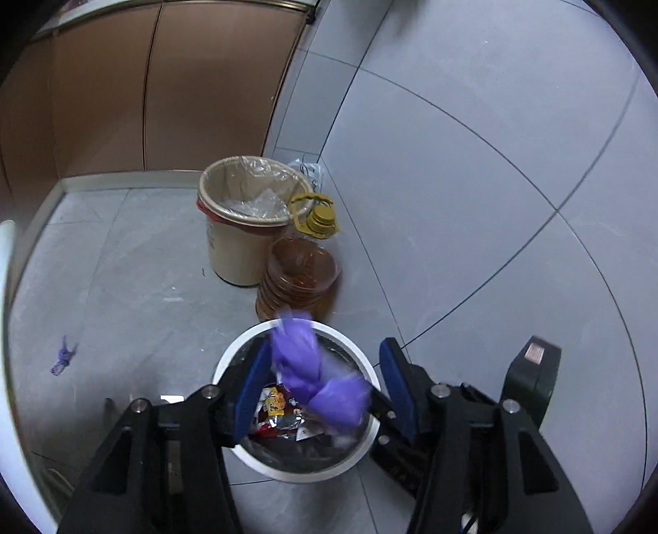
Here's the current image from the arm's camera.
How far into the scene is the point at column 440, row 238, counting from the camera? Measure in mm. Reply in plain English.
The point at column 440, row 238 has a depth from the camera of 319 mm.
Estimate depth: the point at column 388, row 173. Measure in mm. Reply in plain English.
The point at column 388, row 173 has a depth from the camera of 421 mm.
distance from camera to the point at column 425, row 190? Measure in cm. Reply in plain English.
Measured from the camera, the point at column 425, row 190 is 33.9 cm away.
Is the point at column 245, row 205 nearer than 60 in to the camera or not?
yes
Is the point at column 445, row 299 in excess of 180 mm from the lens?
yes
